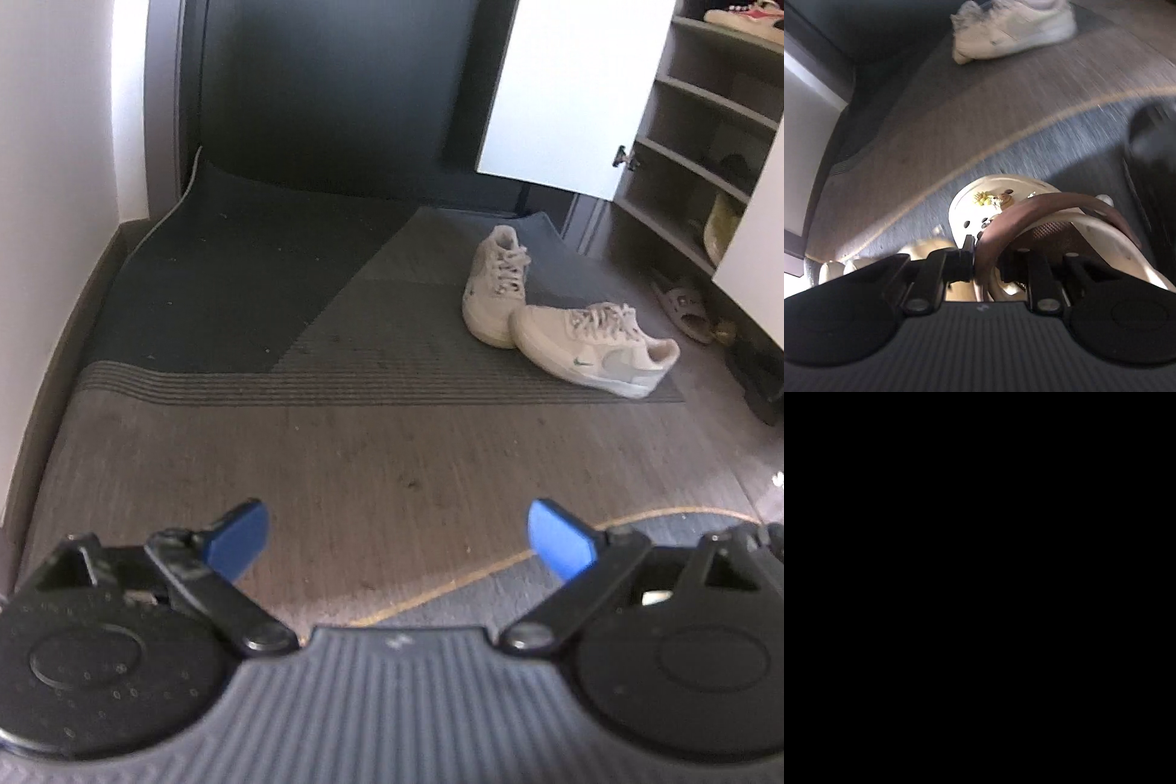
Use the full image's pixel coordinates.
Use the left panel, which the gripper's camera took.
**Question:** If I'm looking through this camera, how far away is the mat @ 345,446? In mm, please. Roughly is fine.
**Answer:** 509mm

**Question:** If I'm looking through this camera, how far away is the point at 661,451? In mm, please. Roughly is fine.
**Answer:** 577mm

**Question:** If I'm looking through this camera, how far away is the point at 379,283? In mm, please. Roughly is fine.
**Answer:** 776mm

**Question:** If I'm looking through this camera, how far away is the point at 655,193? In mm, please. Roughly is fine.
**Answer:** 935mm

